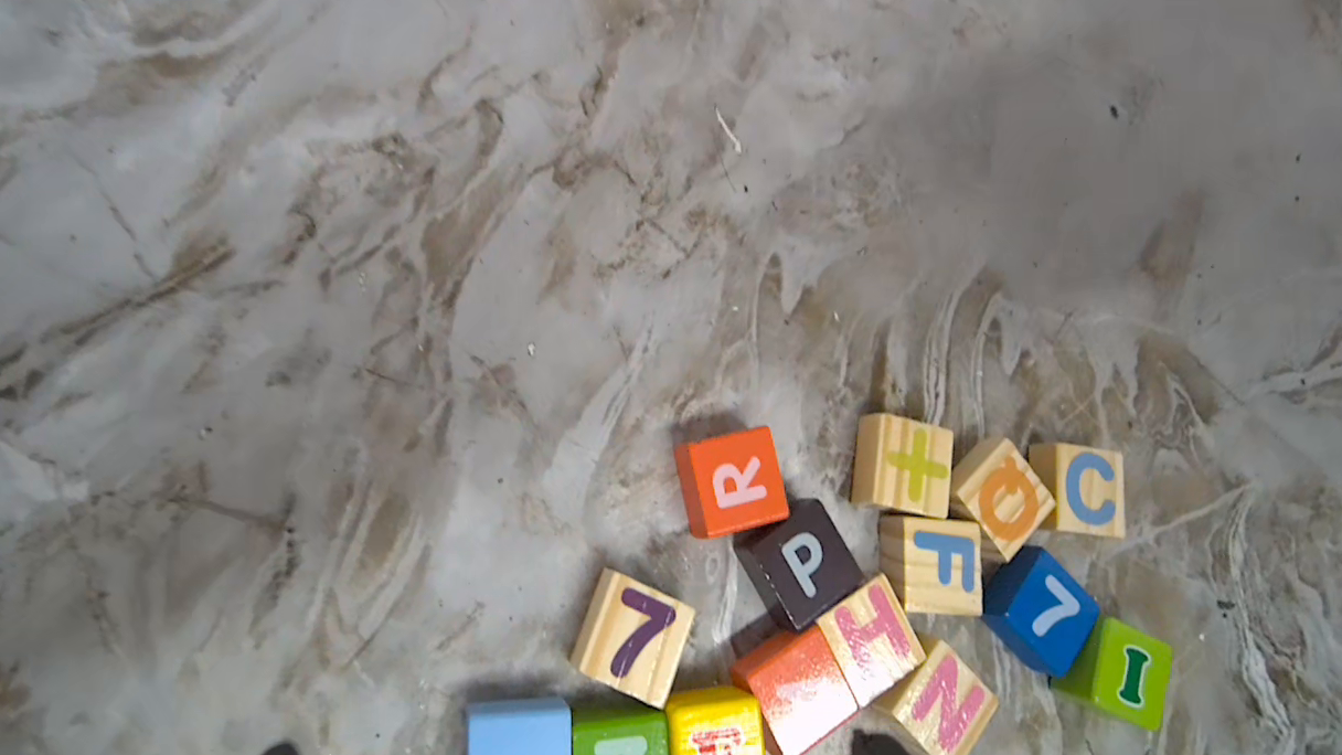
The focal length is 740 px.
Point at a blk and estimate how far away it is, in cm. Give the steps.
Position in the image: (796, 690)
Opposite edges: (761, 710), (838, 669)
Size in pixels = sqrt((838 - 761)^2 + (710 - 669)^2) = 87 px
Actual size: about 2.8 cm
Distance from the camera = focal length * actual size / size in pixels = 740 * 2.8 / 87 = 23.8 cm
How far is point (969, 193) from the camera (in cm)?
30.1
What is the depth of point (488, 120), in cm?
26.1
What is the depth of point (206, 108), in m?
0.24
